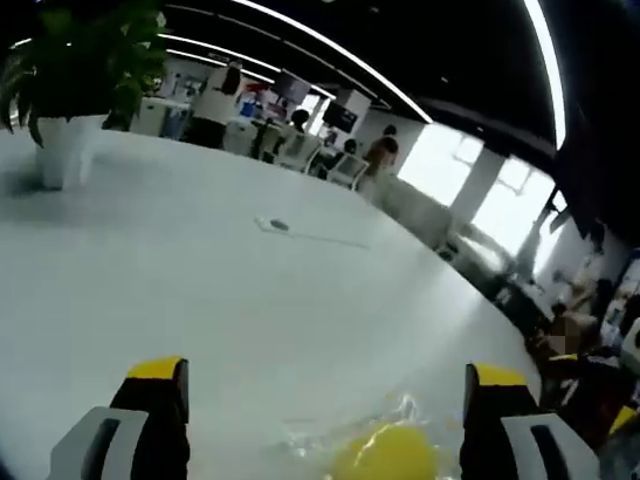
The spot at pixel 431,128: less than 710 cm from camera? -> Yes.
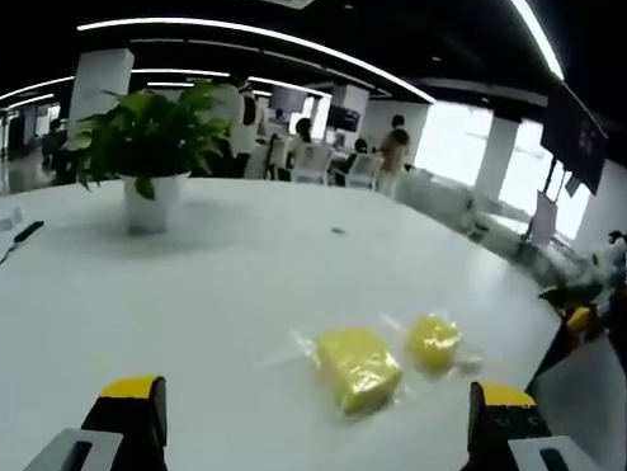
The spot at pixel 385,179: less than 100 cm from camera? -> No.
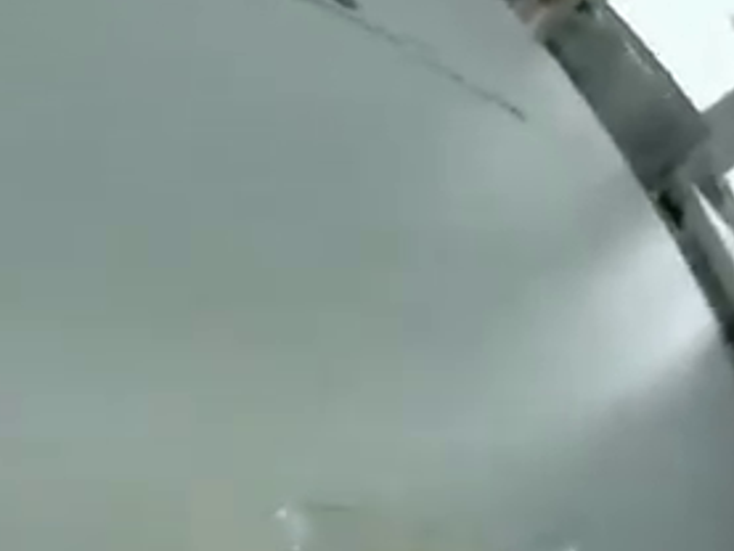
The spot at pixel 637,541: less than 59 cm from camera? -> Yes.
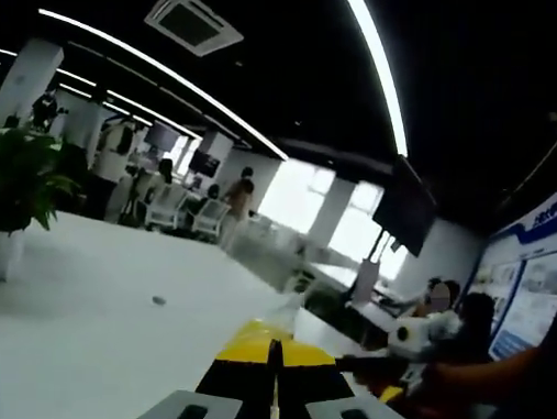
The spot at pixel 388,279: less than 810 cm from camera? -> Yes.
